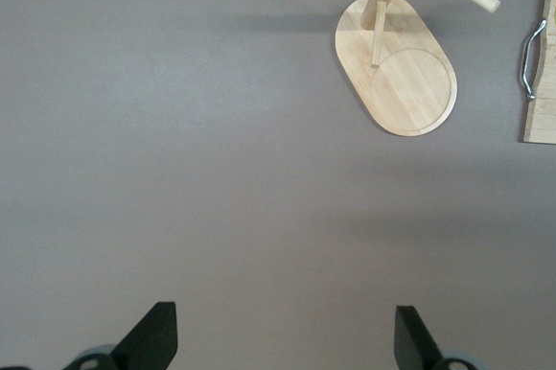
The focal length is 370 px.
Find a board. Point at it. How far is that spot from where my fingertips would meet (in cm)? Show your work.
Where the fingertips would meet: at (286, 325), depth ≈ 16.4 cm
Board: at (407, 94), depth ≈ 55.6 cm
Ahead = object depth - fingertip depth = 55.6 - 16.4 = 39.2 cm
Right of the fingertips ≈ 15.7 cm
Down from the fingertips ≈ -19.9 cm
Distance = √(ahead² + right² + down²) = √(39.2² + 15.7² + (-19.9)²) = 46.7 cm
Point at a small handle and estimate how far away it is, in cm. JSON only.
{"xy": [544, 22], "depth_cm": 53.1}
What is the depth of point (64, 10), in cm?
55.0
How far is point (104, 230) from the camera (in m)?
0.61
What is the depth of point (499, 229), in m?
0.60
